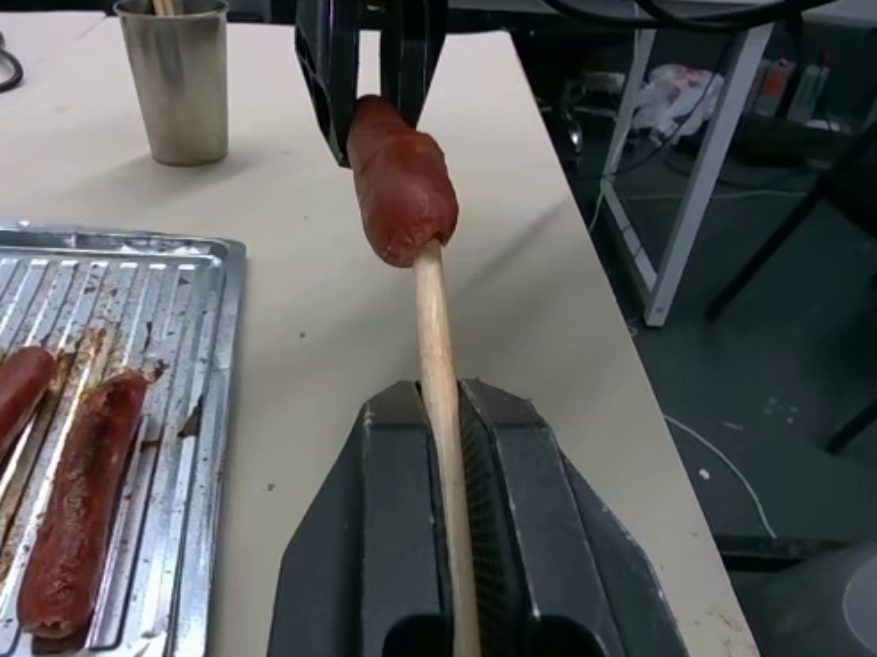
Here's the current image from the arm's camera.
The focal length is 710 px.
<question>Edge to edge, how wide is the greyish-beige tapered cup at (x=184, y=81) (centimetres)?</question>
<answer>Roughly 5.1 centimetres.</answer>
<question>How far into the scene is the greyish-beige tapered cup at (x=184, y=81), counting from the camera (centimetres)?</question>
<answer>Estimated at 39.1 centimetres.</answer>
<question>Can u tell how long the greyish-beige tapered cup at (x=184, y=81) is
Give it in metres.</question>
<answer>I'd say 0.082 metres.</answer>
